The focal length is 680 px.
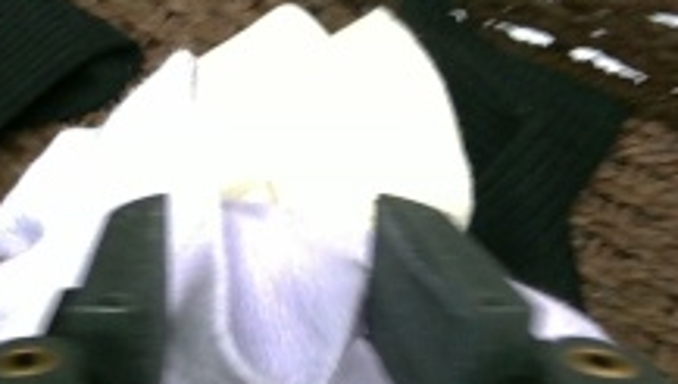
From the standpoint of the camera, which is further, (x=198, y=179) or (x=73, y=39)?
(x=73, y=39)

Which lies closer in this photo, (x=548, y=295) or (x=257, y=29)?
(x=548, y=295)

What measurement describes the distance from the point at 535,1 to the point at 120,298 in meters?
0.16

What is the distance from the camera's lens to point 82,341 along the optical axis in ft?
0.23

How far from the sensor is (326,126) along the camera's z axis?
0.508 feet

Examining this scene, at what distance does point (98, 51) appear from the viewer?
0.20 metres

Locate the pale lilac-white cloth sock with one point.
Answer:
(264,285)

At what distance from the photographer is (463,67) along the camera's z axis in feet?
0.53

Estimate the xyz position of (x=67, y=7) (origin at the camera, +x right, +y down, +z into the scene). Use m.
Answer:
(-0.086, -0.059, 0.206)

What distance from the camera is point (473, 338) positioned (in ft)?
0.24

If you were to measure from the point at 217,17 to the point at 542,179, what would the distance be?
0.12m

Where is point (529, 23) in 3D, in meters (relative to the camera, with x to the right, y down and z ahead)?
(0.052, -0.047, 0.205)

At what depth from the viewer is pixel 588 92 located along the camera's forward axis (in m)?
0.20

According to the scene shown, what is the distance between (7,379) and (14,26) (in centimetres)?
17.3

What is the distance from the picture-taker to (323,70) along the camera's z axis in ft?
0.57

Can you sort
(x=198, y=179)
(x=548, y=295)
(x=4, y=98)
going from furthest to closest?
(x=4, y=98), (x=548, y=295), (x=198, y=179)

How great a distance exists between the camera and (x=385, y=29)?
176 millimetres

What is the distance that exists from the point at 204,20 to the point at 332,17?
0.04 metres
